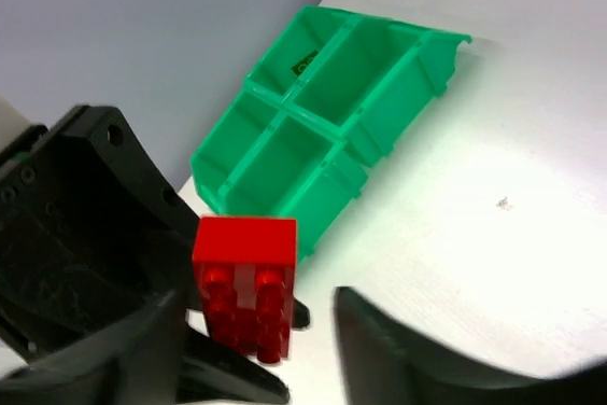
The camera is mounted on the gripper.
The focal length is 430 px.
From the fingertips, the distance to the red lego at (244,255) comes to 0.9 in.
